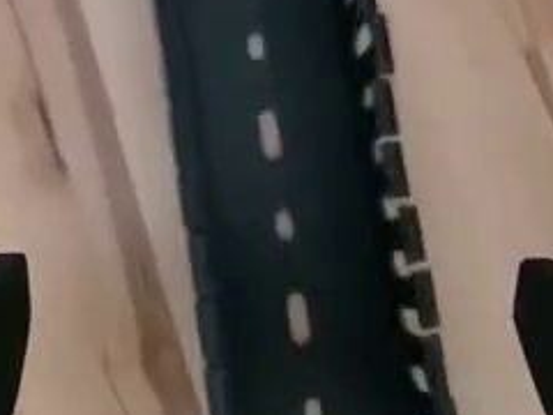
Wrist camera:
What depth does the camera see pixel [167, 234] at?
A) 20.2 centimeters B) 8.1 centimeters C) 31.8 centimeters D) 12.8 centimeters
A
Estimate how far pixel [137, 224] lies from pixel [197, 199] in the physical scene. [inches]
0.7 inches
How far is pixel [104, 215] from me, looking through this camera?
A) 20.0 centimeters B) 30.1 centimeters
A
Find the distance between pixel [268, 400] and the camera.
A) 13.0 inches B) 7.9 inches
B
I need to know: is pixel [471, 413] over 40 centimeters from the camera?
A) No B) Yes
A
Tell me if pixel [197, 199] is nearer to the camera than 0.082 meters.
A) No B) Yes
A
